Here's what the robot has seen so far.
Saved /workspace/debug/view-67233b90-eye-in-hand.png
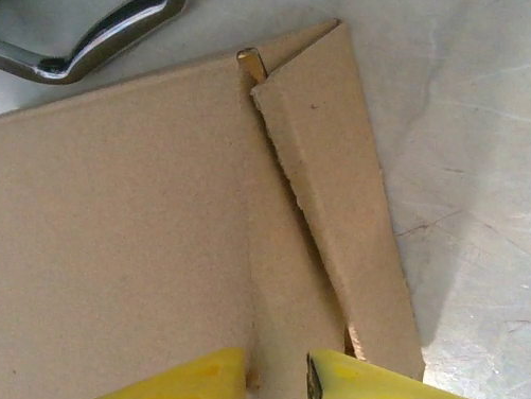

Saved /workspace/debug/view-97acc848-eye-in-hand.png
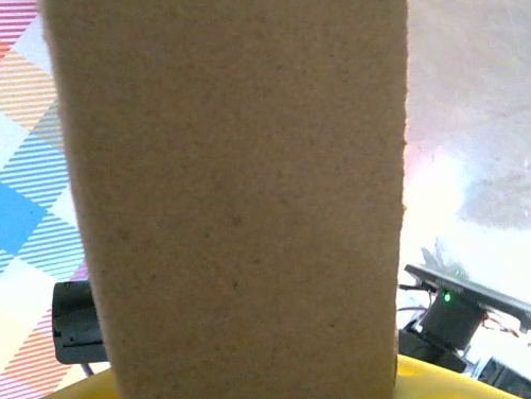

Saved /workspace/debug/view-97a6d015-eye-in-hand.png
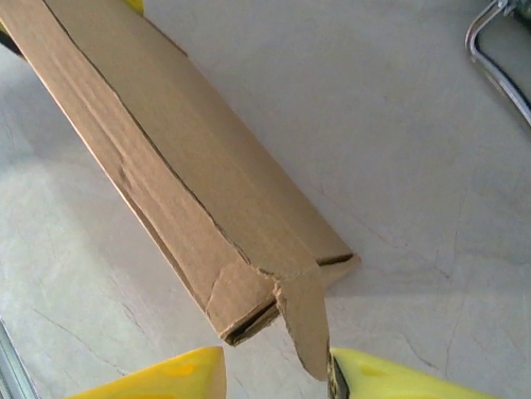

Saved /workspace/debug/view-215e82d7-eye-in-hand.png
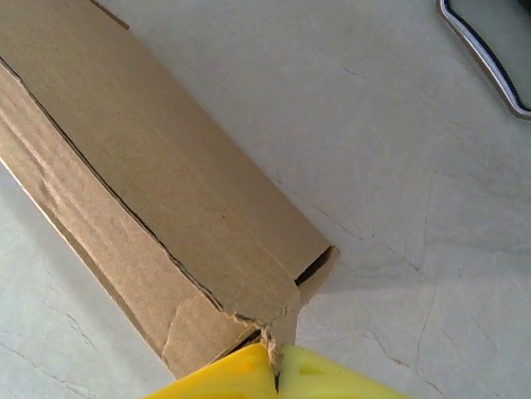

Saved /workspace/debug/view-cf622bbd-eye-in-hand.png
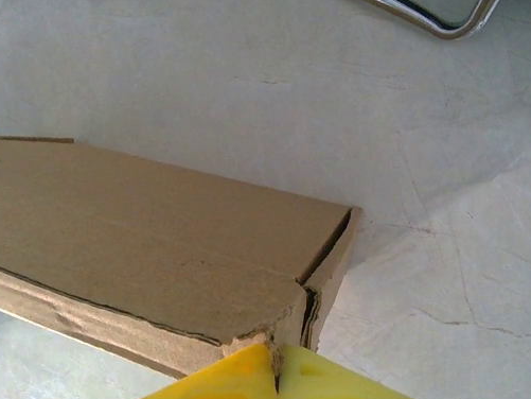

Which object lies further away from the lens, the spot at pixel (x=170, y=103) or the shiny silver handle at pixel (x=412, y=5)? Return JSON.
{"estimate": "spot at pixel (x=170, y=103)"}

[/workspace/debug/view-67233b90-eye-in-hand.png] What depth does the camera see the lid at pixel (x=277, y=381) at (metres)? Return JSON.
{"estimate_m": 0.099}

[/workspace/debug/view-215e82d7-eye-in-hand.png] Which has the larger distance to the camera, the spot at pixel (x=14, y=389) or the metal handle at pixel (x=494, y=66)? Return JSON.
{"estimate": "spot at pixel (x=14, y=389)"}

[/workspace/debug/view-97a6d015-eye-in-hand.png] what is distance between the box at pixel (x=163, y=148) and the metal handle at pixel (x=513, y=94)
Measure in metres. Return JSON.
{"estimate_m": 0.234}

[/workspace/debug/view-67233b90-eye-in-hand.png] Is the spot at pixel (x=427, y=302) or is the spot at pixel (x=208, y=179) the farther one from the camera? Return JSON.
{"estimate": "spot at pixel (x=427, y=302)"}

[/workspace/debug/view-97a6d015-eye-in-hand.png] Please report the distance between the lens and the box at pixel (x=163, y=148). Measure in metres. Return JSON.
{"estimate_m": 0.144}

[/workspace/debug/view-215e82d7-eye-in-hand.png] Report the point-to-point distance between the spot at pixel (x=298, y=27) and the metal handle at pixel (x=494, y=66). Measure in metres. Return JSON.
{"estimate_m": 0.118}

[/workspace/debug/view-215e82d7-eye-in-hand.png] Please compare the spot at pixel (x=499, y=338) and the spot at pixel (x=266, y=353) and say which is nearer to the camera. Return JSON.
{"estimate": "spot at pixel (x=266, y=353)"}

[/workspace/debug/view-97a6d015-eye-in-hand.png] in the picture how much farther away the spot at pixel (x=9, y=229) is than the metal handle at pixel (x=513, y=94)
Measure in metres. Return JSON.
{"estimate_m": 0.076}

